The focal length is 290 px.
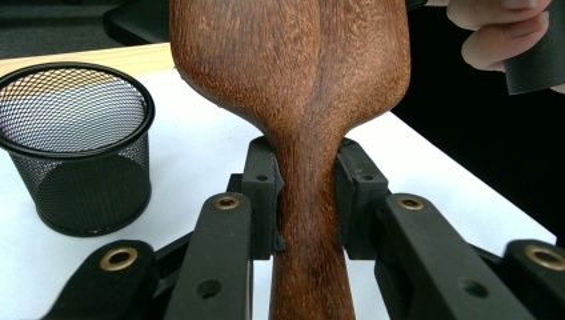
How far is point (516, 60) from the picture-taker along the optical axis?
0.14 m

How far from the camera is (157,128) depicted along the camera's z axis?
1.031 ft

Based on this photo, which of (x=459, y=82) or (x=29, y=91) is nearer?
(x=29, y=91)

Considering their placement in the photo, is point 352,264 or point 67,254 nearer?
point 67,254

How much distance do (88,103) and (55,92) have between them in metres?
0.02

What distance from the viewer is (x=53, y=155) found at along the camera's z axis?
0.15m

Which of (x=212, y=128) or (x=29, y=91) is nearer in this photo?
(x=29, y=91)

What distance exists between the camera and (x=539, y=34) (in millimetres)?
133

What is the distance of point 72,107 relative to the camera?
20.6cm

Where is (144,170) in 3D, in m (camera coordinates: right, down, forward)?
(-0.106, 0.007, 0.221)

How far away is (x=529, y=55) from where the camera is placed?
0.14 m

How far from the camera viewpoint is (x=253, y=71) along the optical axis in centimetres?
8.2

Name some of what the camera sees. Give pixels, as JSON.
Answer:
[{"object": "black mesh cup", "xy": [80, 146]}]

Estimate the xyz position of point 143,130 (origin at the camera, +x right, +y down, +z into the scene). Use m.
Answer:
(-0.088, -0.019, 0.181)

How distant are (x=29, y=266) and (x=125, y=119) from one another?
0.392 ft

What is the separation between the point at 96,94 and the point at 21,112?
44 millimetres

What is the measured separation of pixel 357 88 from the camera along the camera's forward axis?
85 mm

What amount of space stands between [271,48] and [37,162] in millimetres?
154
